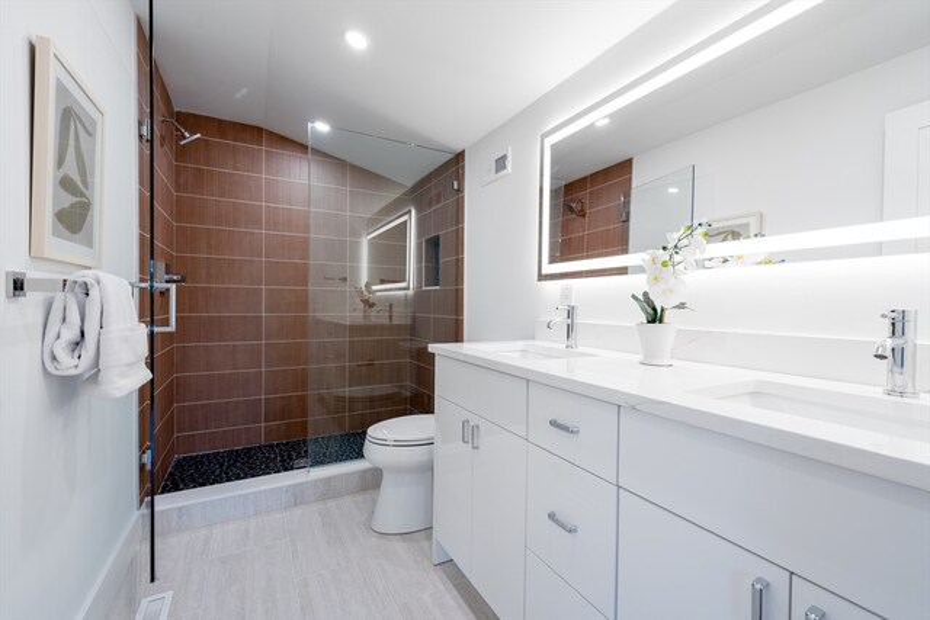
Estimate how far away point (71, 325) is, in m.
1.067
